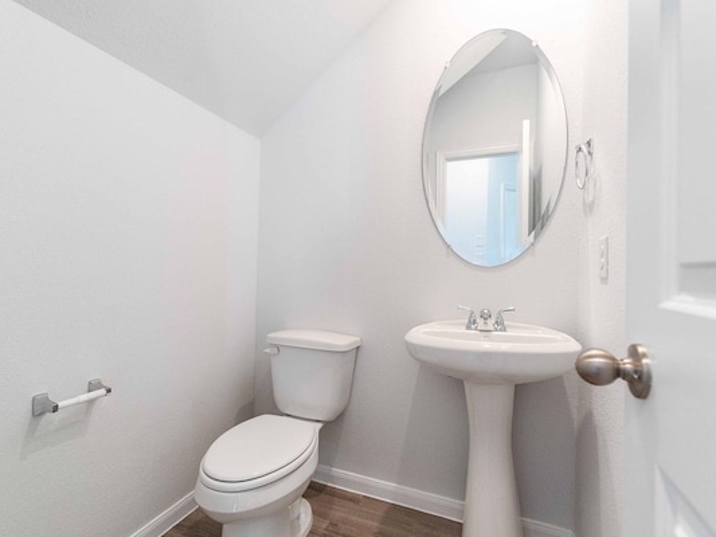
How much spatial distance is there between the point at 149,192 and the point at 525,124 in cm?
152

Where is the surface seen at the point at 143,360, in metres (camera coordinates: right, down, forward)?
(-0.82, 0.35, 1.26)

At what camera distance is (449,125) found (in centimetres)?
149

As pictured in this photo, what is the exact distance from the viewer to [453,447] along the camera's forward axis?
1439mm

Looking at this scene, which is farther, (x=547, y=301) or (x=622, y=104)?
(x=547, y=301)

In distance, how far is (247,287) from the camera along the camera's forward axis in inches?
70.4

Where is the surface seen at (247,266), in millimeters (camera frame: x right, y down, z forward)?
(-595, -10, 1790)

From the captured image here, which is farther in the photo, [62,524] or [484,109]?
[484,109]

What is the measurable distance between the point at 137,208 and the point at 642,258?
4.73 ft

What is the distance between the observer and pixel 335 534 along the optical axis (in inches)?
52.1

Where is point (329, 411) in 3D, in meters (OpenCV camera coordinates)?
(-0.13, 0.65, 1.52)

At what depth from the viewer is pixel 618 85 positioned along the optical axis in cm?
91

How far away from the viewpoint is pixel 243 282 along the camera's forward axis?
1760 mm

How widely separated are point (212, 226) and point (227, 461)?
1.00m

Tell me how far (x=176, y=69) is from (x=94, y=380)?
1185 millimetres

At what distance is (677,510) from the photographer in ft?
1.14

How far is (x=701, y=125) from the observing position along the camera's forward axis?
33 cm

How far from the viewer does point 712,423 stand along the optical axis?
0.29 metres

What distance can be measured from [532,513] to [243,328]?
1.50 m

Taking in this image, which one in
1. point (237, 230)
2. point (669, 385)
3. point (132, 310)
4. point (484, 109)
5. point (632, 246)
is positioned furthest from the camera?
point (237, 230)

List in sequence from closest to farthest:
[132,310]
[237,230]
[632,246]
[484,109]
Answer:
1. [632,246]
2. [132,310]
3. [484,109]
4. [237,230]

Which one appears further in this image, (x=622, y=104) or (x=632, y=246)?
(x=622, y=104)

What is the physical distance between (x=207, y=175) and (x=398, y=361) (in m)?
1.23
